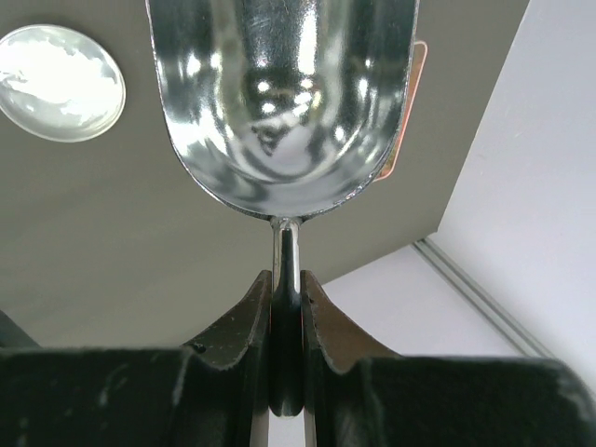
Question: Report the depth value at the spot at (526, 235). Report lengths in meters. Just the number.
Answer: 0.604

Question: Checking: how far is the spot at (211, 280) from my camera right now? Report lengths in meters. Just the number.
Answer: 0.520

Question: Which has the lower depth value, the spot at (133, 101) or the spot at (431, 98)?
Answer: spot at (133, 101)

